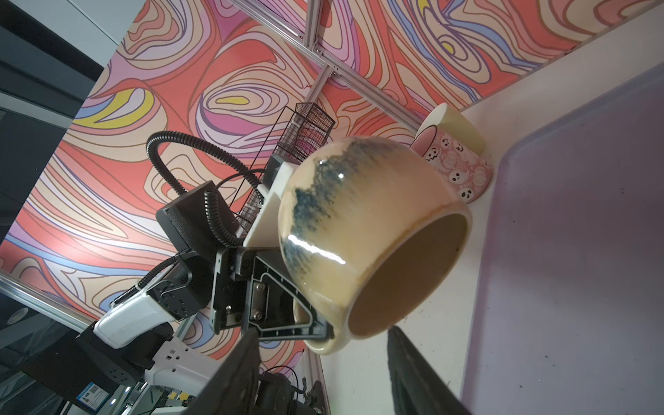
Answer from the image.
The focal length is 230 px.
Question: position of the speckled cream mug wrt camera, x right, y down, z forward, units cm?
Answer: (2.2, 0.4, 9.2)

